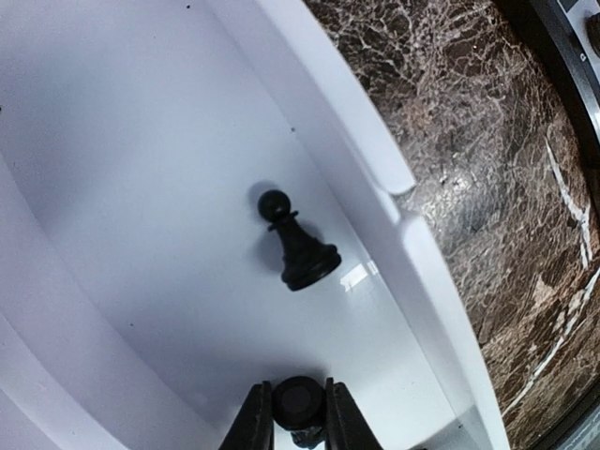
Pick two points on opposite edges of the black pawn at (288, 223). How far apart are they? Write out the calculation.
Physical span ~ 2.4 cm
Opposite edges: (272, 190), (317, 280)
Span in pixels = sqrt((317 - 272)**2 + (280 - 190)**2) = 101 px
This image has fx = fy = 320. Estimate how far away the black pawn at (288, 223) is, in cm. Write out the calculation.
Depth = focal length * physical span / span in pixels = 320 * 2.4 / 101 = 7.6 cm
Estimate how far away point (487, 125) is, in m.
0.089
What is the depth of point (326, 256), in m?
0.078
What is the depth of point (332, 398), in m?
0.078
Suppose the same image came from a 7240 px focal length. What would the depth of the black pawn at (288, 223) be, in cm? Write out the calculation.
Depth = focal length * physical span / span in pixels = 7240 * 2.4 / 101 = 172.0 cm
